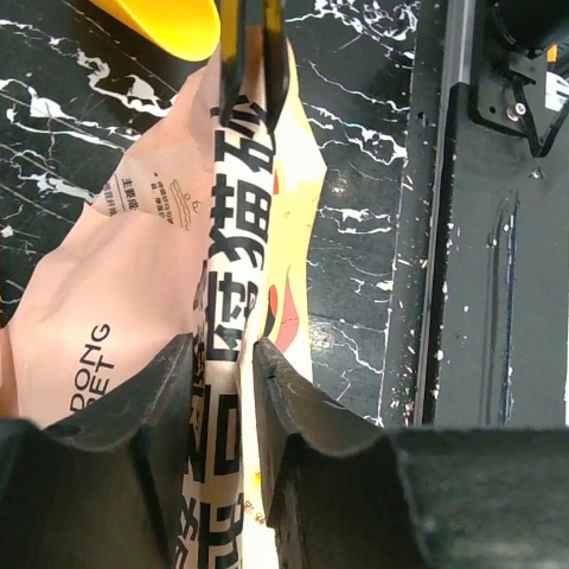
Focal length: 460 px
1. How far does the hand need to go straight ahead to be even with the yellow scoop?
About 20.8 cm
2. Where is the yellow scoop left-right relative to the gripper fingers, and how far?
Left: 2.6 cm
